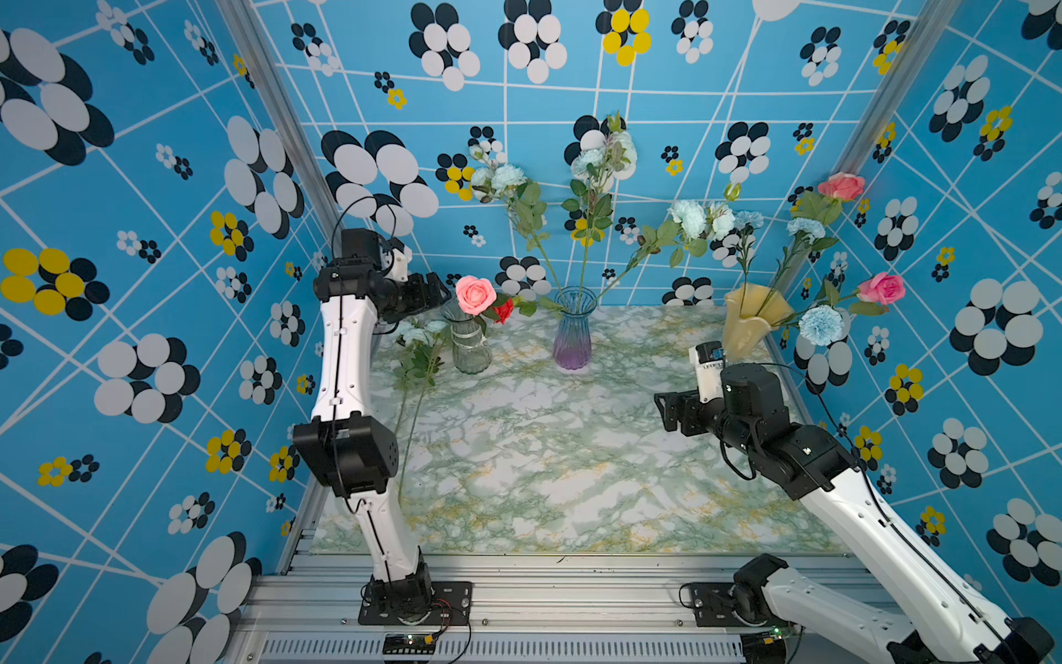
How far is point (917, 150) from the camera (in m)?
0.749
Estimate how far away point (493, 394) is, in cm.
105.3
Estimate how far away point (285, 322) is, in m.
0.860
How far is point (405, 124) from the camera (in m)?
0.856
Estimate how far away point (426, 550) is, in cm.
81.6
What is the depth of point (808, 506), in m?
0.482
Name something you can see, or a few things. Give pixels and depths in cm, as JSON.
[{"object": "red rose stem", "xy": [530, 307], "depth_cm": 88.4}, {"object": "aluminium base rail", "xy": [526, 610], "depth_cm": 75.3}, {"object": "yellow fluted glass vase", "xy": [750, 311], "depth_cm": 100.1}, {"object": "small green circuit board", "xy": [392, 644], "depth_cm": 73.2}, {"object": "white blue flower bunch", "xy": [690, 226], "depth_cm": 75.2}, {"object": "purple blue glass vase", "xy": [573, 340], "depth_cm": 107.7}]
